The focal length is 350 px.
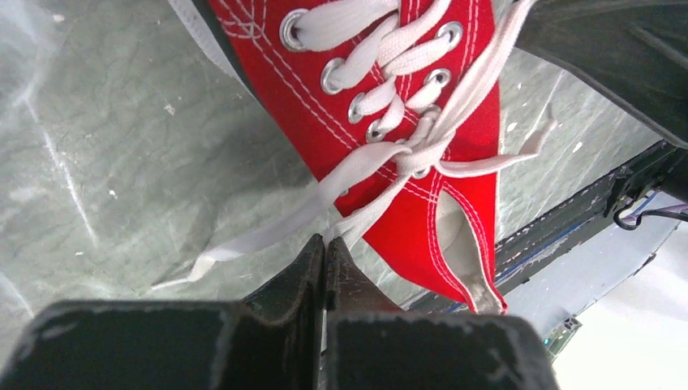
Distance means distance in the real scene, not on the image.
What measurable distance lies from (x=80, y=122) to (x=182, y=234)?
59 millimetres

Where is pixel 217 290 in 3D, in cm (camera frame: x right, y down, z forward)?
(-6.5, 4.8, 18.1)

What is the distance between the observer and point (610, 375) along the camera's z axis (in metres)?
0.761

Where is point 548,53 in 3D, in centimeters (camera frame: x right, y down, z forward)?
(7.3, -5.1, 12.3)

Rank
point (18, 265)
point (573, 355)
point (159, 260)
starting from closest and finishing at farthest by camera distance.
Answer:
point (18, 265) < point (159, 260) < point (573, 355)

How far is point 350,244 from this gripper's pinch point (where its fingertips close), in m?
0.012

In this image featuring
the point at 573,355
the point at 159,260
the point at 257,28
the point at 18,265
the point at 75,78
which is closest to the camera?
the point at 257,28

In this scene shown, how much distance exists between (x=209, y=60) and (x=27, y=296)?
0.114m

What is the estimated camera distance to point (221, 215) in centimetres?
15.4

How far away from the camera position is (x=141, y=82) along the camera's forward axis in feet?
0.360

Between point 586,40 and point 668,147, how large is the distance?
0.396 metres

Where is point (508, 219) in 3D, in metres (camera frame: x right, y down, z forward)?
(0.144, 0.020, 0.304)

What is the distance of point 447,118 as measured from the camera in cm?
12.2

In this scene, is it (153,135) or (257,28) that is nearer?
(257,28)

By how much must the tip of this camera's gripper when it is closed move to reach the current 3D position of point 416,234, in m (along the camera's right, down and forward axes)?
(0.038, -0.001, 0.003)

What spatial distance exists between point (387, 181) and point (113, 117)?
94 mm

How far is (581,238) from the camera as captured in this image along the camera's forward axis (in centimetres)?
43.1

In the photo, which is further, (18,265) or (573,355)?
(573,355)

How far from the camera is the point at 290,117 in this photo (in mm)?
100

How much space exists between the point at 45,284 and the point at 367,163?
0.132 meters

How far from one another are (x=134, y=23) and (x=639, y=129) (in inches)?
16.36

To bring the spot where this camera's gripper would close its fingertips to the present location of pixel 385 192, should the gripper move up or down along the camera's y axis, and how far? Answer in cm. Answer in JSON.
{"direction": "up", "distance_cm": 1.9}

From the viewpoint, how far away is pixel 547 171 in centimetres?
28.5

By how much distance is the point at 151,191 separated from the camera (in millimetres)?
132

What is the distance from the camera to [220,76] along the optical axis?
0.120m

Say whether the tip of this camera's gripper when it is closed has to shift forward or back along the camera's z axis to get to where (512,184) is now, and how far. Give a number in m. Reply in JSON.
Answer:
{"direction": "forward", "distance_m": 0.120}

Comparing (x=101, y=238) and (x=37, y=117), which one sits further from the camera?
(x=101, y=238)
